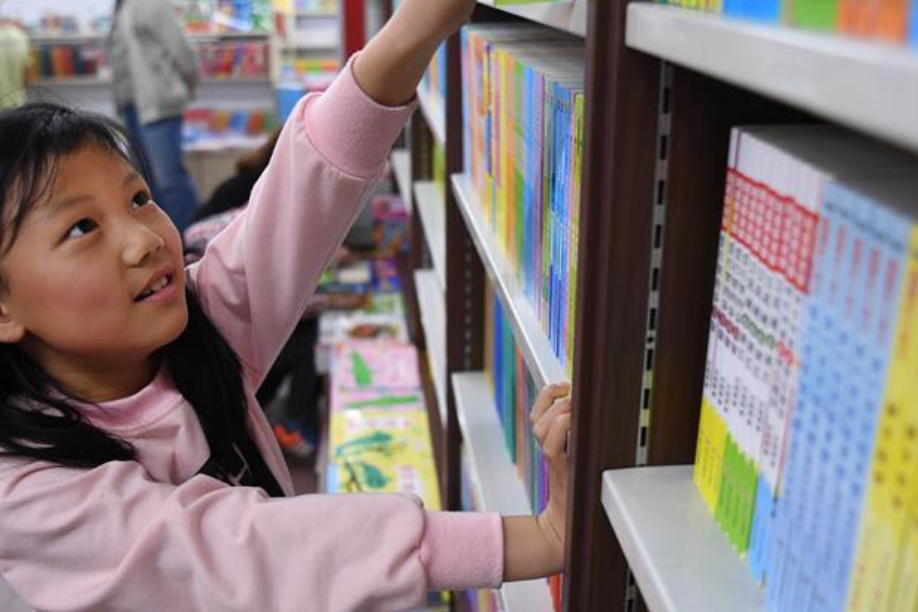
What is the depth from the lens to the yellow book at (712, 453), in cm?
78.4
